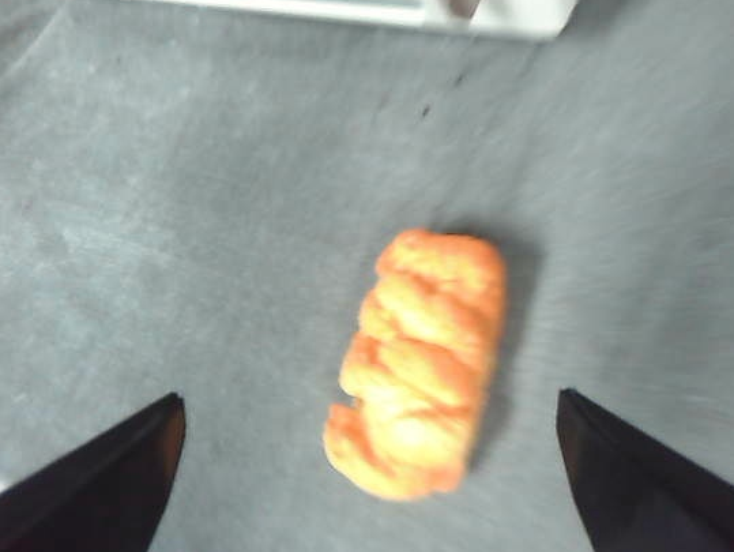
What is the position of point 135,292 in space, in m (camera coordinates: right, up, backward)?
(-0.129, -0.009, -0.345)

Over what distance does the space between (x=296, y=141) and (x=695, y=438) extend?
0.231m

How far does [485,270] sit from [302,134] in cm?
13.7

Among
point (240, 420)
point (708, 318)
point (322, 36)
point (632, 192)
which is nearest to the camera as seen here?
point (708, 318)

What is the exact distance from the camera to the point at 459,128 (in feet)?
0.972

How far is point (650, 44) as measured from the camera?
0.272 m

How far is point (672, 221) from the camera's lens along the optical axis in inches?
9.87

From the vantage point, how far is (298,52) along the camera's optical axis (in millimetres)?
343

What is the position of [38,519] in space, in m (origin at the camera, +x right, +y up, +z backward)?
(-0.041, -0.031, -0.079)

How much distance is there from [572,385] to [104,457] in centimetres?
20.0

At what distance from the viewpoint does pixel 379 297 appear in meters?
0.261

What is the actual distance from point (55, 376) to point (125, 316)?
0.055 m

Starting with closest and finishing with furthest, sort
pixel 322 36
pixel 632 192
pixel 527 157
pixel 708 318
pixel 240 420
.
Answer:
pixel 708 318 < pixel 632 192 < pixel 527 157 < pixel 240 420 < pixel 322 36

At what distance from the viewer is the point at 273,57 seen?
1.148 ft

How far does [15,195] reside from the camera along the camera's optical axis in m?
0.400

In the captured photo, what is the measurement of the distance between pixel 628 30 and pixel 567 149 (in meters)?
0.061

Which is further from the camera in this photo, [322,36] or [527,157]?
[322,36]

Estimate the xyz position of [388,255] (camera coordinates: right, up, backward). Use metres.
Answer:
(0.010, 0.009, -0.278)

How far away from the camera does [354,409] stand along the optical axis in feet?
0.833

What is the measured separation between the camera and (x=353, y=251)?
30.2 cm

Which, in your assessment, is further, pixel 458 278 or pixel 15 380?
pixel 15 380

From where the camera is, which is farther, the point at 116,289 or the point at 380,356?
the point at 116,289

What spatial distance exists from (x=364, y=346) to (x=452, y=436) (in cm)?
5.1
